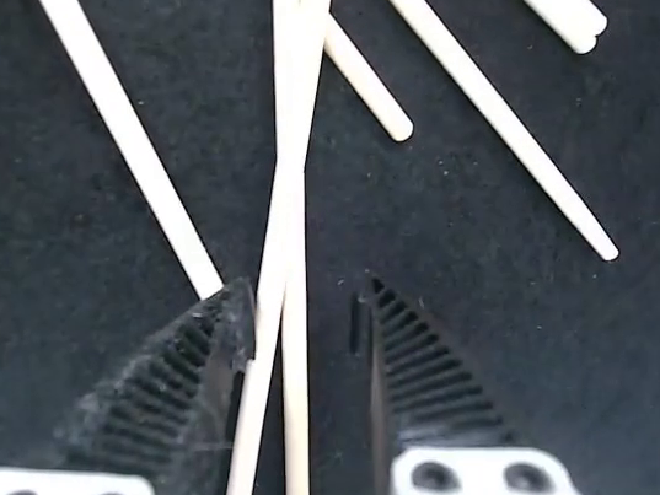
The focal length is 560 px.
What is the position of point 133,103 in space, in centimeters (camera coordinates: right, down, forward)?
(-4.2, -3.0, 11.5)

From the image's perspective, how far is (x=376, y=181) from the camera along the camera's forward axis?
5.66 inches

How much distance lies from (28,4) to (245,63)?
45 millimetres

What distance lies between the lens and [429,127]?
0.148 m

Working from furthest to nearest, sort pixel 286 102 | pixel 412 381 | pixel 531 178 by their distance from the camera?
pixel 531 178, pixel 286 102, pixel 412 381

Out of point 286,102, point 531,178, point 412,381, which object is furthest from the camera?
point 531,178

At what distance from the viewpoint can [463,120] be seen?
15.3 centimetres

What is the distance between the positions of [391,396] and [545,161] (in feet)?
0.319

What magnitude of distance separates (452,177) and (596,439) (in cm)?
10.9

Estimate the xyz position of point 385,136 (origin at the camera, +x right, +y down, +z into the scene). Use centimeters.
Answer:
(1.4, -2.8, 14.3)

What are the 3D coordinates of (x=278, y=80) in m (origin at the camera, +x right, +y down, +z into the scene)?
(-0.012, -0.039, 0.127)

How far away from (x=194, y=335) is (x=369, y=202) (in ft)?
0.191

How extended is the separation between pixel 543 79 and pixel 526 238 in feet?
0.152

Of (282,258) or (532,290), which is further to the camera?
(532,290)

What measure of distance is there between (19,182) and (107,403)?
49mm

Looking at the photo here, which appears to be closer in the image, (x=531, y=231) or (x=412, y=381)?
(x=412, y=381)

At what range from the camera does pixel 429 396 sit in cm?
9.6

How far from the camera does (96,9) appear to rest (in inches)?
4.31

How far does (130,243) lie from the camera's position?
12.0cm

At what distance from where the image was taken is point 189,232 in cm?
12.4

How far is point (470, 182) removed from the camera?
0.513 feet

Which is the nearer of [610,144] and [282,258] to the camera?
[282,258]

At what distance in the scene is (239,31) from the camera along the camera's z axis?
12.3 centimetres
